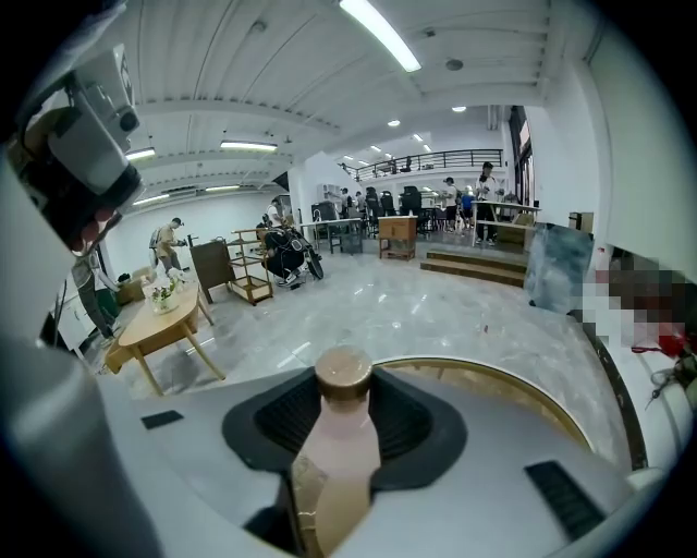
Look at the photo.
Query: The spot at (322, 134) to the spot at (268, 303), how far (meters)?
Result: 3.62 metres
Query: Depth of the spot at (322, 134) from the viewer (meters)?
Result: 2.78 metres
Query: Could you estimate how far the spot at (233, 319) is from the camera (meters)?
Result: 1.39 metres
